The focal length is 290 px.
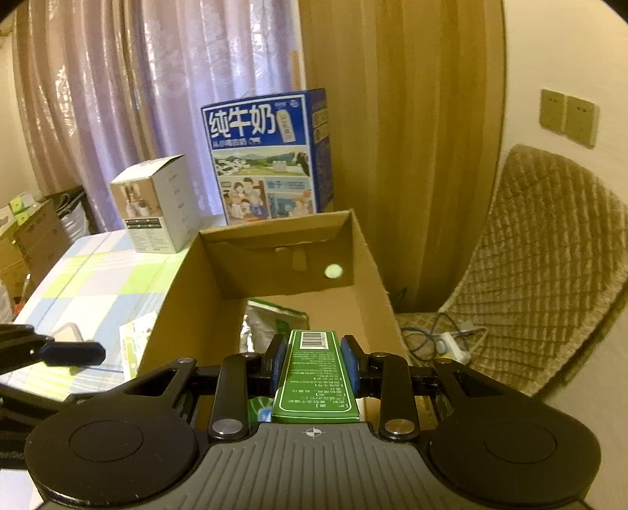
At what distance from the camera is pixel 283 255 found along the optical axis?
409 millimetres

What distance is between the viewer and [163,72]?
3.527 ft

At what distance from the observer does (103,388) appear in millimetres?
330

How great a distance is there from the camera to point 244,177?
1.793 feet

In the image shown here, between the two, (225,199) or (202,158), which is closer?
(225,199)

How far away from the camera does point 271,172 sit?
521 millimetres

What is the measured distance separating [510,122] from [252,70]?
1119 mm

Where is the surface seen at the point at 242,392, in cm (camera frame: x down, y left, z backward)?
(3.2, 1.9, -7.3)

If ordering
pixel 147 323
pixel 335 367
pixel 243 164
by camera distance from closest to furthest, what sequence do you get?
pixel 335 367, pixel 147 323, pixel 243 164

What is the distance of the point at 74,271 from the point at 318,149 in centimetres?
66.8

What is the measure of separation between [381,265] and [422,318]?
198 mm

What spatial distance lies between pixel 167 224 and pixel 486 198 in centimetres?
81.6

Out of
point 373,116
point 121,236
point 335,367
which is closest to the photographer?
point 335,367

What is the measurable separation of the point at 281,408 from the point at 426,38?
28.48 inches

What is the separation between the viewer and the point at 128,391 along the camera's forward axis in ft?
0.209

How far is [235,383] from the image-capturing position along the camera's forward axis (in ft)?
0.253

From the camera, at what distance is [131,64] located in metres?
0.978

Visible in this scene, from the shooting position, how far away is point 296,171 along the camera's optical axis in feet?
1.651

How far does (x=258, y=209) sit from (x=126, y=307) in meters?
0.327

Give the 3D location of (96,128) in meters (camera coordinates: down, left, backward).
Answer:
(-0.797, 1.197, -1.156)

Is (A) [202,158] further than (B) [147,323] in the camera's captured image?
Yes

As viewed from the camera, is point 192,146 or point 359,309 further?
point 192,146

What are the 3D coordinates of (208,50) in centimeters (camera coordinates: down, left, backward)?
(-106.4, 49.8, -104.6)
